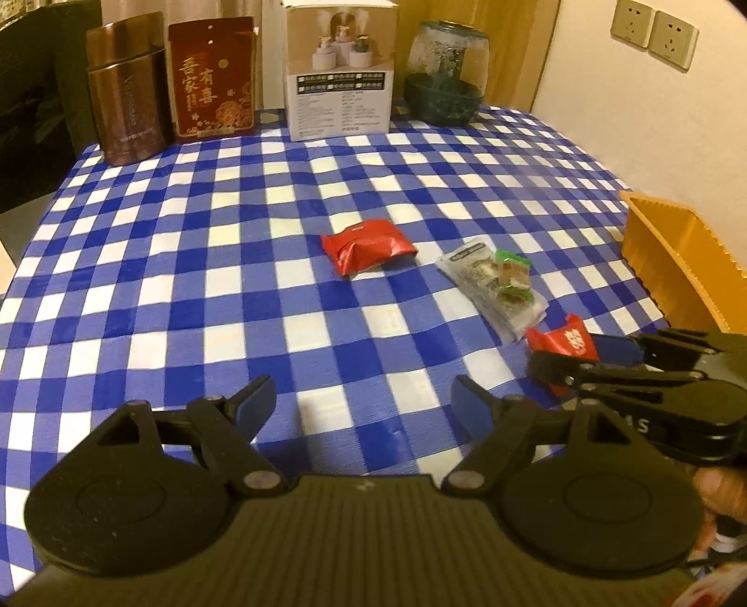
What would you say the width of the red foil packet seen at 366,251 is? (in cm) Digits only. 3.7
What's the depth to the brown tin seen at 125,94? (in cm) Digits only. 29.3
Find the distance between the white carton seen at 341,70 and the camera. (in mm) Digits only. 355
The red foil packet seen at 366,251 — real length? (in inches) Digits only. 2.4
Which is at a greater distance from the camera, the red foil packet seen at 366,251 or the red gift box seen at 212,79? red gift box
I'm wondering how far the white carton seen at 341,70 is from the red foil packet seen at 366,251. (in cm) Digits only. 25.6
